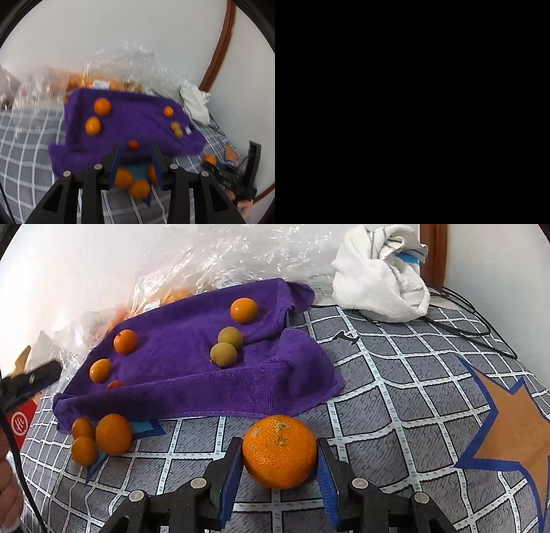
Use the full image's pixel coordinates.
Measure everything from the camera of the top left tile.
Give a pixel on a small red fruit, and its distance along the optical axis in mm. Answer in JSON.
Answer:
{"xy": [132, 145], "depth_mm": 195}

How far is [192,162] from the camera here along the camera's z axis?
23.0 centimetres

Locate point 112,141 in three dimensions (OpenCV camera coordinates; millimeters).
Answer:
(-47, 45, 208)

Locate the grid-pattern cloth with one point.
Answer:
[25,146]

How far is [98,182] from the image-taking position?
0.062m

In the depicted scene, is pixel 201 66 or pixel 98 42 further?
pixel 201 66

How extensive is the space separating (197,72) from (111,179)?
70.7 centimetres

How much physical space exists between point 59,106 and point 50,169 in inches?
6.14

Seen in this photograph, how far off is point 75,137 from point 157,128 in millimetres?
203

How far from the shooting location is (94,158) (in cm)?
13.7

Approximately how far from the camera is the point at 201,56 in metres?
0.458

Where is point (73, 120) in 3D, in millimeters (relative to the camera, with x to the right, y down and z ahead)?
(-119, 1, 180)

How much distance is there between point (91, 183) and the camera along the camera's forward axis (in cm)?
5.7

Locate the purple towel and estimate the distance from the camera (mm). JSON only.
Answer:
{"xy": [137, 117], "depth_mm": 290}

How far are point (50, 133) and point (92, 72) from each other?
24.7 cm

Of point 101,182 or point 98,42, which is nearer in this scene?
point 101,182

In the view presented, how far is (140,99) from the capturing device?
33.3 centimetres

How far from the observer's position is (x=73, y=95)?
0.772 ft

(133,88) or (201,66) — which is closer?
(133,88)

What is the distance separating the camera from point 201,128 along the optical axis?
366mm
